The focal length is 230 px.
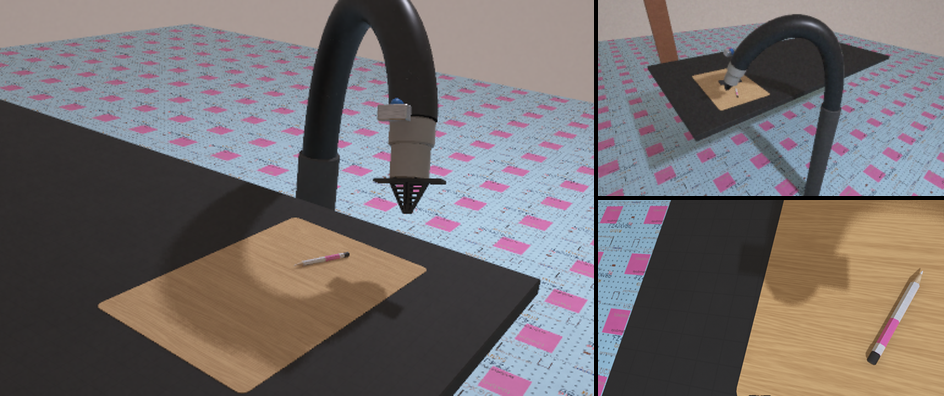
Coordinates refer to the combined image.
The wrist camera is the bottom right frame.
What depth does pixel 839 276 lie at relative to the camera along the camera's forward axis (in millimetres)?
239

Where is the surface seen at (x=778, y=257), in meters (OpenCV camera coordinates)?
(0.008, -0.045, 0.260)

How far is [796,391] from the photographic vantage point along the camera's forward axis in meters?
0.21

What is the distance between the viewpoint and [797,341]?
225 mm

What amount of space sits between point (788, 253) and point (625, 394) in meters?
0.23

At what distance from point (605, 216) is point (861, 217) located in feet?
5.06

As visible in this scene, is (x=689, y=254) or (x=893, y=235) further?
(x=689, y=254)

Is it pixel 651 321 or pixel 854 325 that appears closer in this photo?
pixel 854 325

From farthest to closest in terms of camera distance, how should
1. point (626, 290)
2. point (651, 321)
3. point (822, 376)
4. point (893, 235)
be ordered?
point (626, 290)
point (651, 321)
point (893, 235)
point (822, 376)

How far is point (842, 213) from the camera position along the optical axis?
0.26 m

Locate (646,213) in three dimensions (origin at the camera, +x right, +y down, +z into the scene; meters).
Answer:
(-0.677, -0.458, 1.272)

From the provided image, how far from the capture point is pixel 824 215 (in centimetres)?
26.6

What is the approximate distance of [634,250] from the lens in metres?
1.20

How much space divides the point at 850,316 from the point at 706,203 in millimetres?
232

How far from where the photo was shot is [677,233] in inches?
11.90

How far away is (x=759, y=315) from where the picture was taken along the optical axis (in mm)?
242

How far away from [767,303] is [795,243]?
0.08 m
